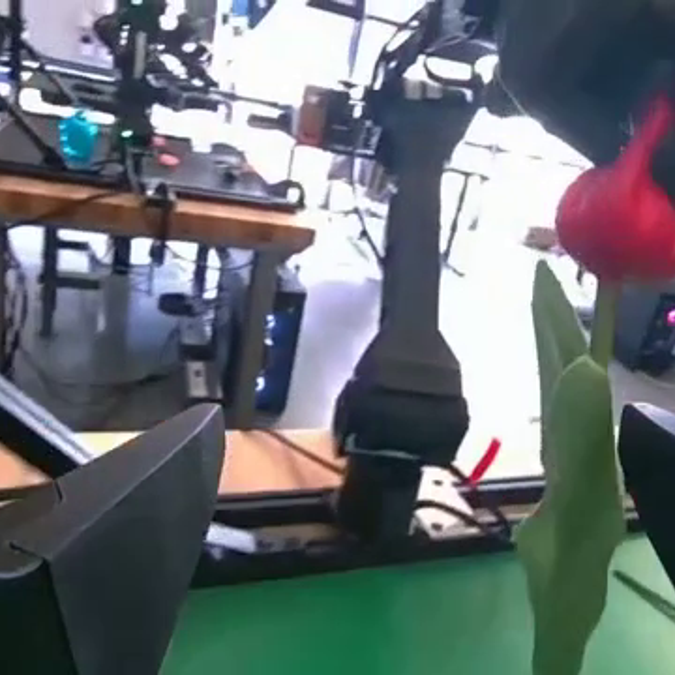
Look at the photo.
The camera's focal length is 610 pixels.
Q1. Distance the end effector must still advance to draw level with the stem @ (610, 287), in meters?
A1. 0.03 meters

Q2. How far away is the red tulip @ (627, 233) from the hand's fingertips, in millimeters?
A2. 56 millimeters

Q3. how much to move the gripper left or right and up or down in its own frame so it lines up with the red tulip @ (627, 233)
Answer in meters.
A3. Right 0.04 meters; up 0.03 meters

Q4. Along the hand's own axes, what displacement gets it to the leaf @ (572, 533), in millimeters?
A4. Right 29 millimeters; down 26 millimeters; forward 6 millimeters

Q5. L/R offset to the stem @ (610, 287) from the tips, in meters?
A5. Right 0.04 meters

